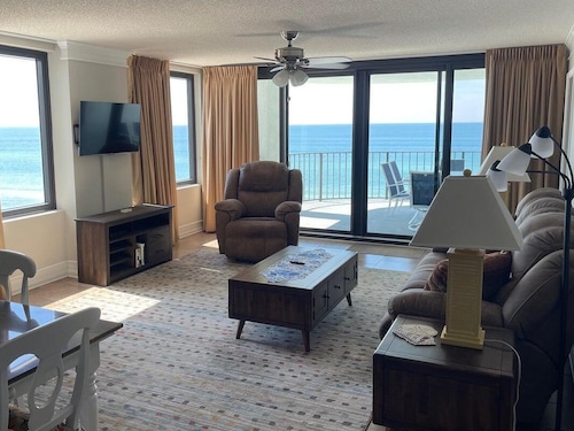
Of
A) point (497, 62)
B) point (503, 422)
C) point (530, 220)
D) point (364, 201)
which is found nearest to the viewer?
point (503, 422)

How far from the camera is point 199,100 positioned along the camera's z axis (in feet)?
24.9

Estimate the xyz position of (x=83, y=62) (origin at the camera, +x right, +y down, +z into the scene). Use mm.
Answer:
(-2106, -1578, 5289)

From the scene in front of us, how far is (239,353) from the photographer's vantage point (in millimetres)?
3655

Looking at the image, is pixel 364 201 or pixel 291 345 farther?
pixel 364 201

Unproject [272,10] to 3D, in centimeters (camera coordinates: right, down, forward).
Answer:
(-11, -149, 381)

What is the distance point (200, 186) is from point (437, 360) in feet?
19.4

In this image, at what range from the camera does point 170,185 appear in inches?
269

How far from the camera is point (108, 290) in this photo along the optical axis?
5.03 metres

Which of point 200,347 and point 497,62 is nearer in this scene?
point 200,347

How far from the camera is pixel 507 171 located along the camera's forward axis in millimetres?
2468

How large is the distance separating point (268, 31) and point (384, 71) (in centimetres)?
255

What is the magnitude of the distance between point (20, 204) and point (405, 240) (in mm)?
4643

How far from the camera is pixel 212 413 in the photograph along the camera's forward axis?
2.89 metres

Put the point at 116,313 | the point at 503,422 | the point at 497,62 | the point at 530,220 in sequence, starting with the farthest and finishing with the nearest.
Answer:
the point at 497,62 > the point at 116,313 > the point at 530,220 > the point at 503,422

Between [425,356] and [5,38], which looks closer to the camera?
[425,356]

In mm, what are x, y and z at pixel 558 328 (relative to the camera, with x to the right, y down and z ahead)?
(1260, 522, 2554)

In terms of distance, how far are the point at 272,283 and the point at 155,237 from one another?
2.50 metres

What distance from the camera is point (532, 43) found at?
569 cm

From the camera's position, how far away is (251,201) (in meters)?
6.40

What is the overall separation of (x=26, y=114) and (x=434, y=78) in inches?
186

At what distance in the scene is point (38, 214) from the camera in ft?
17.0

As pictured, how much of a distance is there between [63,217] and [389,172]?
424 centimetres
